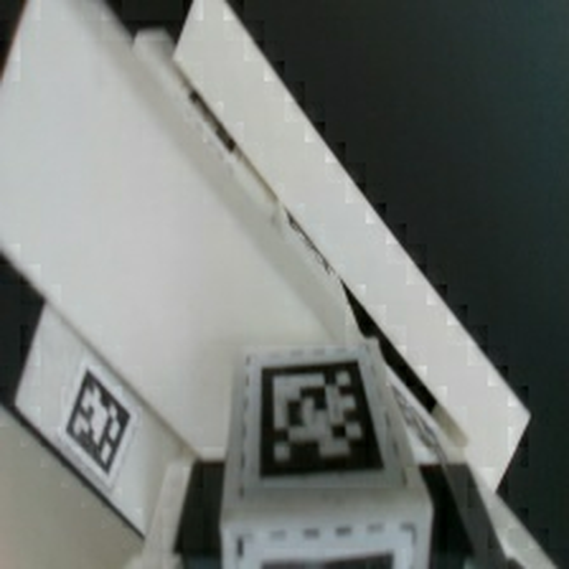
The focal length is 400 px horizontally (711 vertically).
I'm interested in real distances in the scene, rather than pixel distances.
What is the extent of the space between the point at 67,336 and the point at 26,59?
0.099m

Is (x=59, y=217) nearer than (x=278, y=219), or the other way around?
(x=59, y=217)

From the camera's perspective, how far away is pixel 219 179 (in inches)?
3.70

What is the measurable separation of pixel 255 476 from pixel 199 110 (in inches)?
4.11

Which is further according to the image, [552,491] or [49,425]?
[552,491]

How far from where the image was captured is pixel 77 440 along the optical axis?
168 millimetres

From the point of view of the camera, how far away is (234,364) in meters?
0.088

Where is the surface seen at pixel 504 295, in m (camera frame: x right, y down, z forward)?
(0.105, 0.004, 0.197)

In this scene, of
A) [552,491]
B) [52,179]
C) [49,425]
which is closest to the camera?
[52,179]

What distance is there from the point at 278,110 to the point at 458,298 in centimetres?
10.7

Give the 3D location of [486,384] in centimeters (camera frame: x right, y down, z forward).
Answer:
(8.3, 2.5, 16.9)

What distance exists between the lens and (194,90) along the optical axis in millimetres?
150

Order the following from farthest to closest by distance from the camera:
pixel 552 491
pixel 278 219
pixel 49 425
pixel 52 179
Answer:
pixel 552 491, pixel 49 425, pixel 278 219, pixel 52 179

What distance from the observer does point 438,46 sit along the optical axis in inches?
7.02

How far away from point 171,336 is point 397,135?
12.9 cm

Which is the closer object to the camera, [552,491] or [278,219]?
[278,219]

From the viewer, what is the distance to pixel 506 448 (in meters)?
0.173

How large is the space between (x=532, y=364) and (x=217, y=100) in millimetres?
170

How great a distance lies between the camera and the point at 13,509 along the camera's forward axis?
109 millimetres

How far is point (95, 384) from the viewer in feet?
0.539

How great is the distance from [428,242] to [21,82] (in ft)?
0.538

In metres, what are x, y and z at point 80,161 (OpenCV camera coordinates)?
(-0.042, -0.013, 0.081)

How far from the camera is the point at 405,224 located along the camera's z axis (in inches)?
7.45
